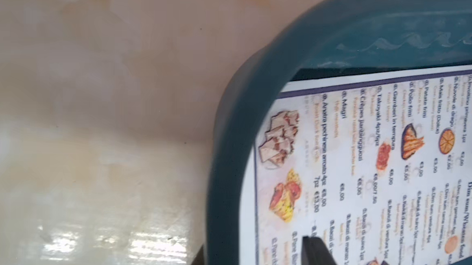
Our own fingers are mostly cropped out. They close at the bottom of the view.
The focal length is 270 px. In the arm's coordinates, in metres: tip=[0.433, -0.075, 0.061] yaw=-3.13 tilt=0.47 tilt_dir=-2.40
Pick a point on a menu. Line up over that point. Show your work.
Menu: pixel (396, 171)
Where the gripper would land: (229, 196)
Offset right in the image ≈ 0.102 m
Offset up in the image ≈ -0.001 m
Image right, in the arm's axes = (cos(yaw), sin(yaw)) = (cos(-3.13), sin(-3.13)) = (-1.000, -0.012)
Image up, in the arm's axes = (-sin(yaw), cos(yaw)) = (0.012, -1.000)
Move = offset right * image right + offset up * image up = 0.102 * (-1.000, -0.012) + (-0.001) * (0.012, -1.000) = (-0.102, 0.000) m
New position = tip + move = (0.433, -0.075) + (-0.102, 0.000) = (0.331, -0.075) m
Length of the move = sqrt((-0.102)^2 + 0.000^2) = 0.102 m
Already lined up (within 0.02 m)? 0.102 >= 0.02, so no
